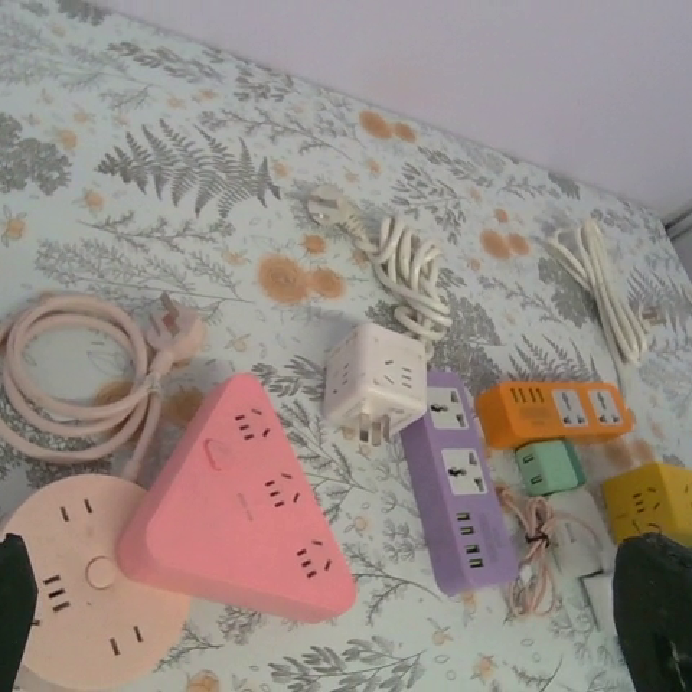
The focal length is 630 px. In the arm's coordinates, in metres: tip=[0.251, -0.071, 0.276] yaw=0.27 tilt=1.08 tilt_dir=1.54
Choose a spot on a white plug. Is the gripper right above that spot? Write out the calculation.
White plug: pixel (375, 361)
Going straight down, the gripper lands at: (50, 683)
Offset right in the image: about 0.162 m
Offset up in the image: about 0.195 m
Image right, in the arm's axes = (cos(yaw), sin(yaw)) = (cos(0.27), sin(0.27)) = (0.964, 0.267)
Image up, in the arm's axes = (-sin(yaw), cos(yaw)) = (-0.267, 0.964)
Move = offset right * image right + offset up * image up = 0.162 * (0.964, 0.267) + 0.195 * (-0.267, 0.964) = (0.104, 0.231) m
New position = tip + move = (0.251, -0.071) + (0.104, 0.231) = (0.355, 0.160) m
Distance to move = sqrt(0.104^2 + 0.231^2) = 0.253 m
Lined up (within 0.02 m)? 0.253 >= 0.02, so no
